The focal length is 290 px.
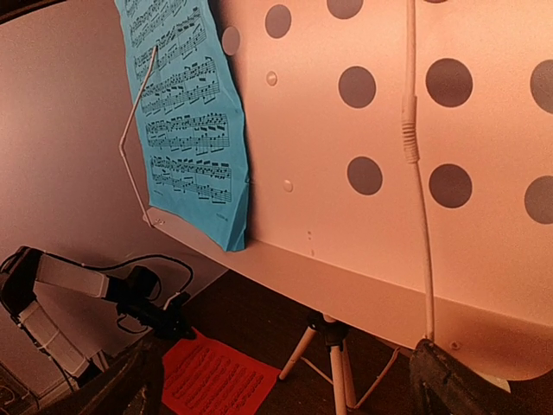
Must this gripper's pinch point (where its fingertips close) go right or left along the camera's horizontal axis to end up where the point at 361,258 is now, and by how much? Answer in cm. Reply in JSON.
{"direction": "right", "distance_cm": 4.3}

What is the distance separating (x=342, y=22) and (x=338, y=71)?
0.080ft

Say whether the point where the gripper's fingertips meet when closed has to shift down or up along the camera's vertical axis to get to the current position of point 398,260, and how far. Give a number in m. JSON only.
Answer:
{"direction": "up", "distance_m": 0.026}

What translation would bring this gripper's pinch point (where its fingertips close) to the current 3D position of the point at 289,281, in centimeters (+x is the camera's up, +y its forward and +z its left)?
(0.9, 8.0, -0.4)

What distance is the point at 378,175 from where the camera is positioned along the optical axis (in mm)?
133

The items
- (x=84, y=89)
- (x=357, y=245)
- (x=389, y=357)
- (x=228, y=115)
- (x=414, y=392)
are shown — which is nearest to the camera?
(x=414, y=392)

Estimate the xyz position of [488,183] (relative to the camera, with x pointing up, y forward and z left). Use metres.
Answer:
(0.008, 0.095, -0.081)

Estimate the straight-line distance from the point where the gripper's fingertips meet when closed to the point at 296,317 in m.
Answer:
0.639

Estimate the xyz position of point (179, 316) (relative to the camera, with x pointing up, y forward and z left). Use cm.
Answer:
(-27.9, 67.6, 25.7)

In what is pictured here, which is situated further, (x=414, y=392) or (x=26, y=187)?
(x=26, y=187)

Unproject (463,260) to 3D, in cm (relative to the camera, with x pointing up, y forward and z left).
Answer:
(-2.5, 11.2, -8.2)

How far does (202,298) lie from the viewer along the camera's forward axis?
837 mm

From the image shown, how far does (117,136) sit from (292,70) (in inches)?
27.23

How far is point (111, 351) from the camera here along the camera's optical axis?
71.5cm

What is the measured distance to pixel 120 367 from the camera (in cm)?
7.1

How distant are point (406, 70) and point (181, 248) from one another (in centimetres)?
85.7

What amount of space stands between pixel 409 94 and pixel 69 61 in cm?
78.7

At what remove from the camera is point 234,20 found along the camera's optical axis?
0.520 ft

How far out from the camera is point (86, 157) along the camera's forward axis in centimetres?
62.5

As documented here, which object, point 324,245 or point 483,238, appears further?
point 324,245

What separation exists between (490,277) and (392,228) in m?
0.054

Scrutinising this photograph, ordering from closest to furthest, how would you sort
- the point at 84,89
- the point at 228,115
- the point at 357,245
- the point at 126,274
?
the point at 357,245 < the point at 228,115 < the point at 84,89 < the point at 126,274

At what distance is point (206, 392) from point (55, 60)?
86.1cm

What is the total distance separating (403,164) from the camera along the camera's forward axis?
12.1cm

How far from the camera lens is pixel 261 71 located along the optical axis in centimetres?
16.0

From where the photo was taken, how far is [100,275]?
1.772 ft

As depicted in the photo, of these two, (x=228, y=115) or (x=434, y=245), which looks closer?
(x=434, y=245)
